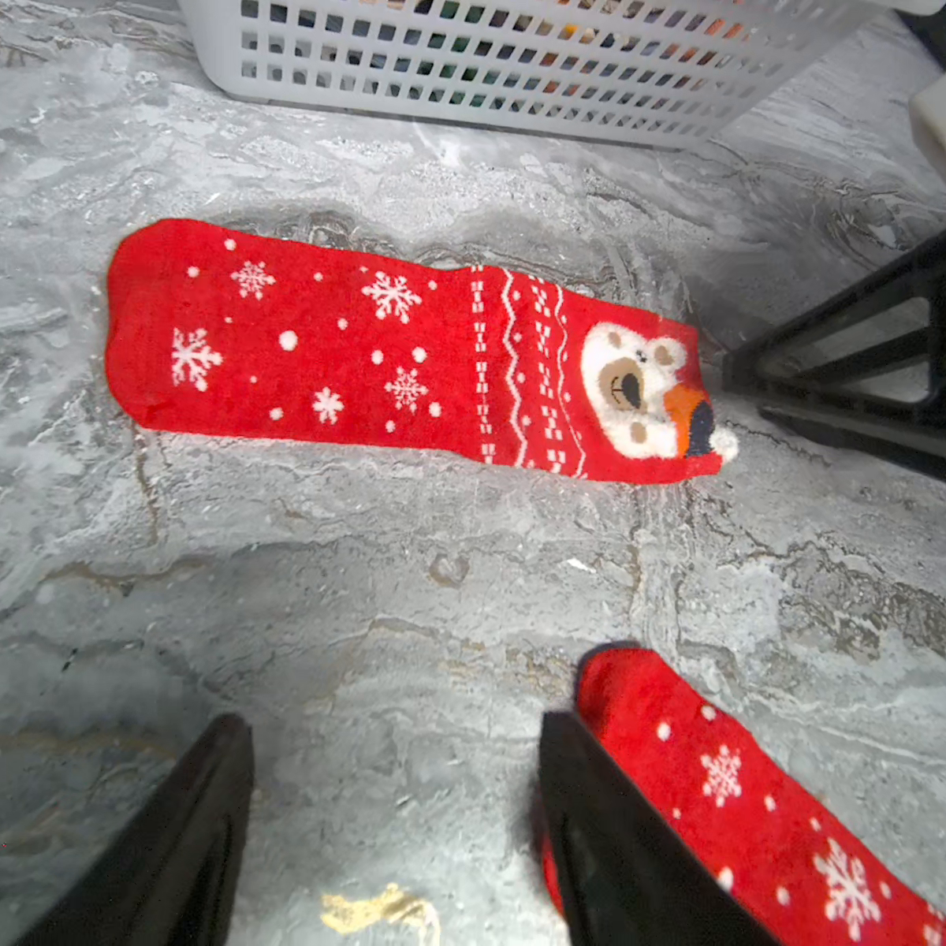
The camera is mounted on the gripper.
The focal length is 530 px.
### Scanning this image right to left, as in Arabic, would you reach the red sock at pixel (281,340) after or before the centre?
After.

### If this photo were cut into a left photo and a right photo, which one, left or right, would the red sock at pixel (281,340) mostly fit into?
Left.

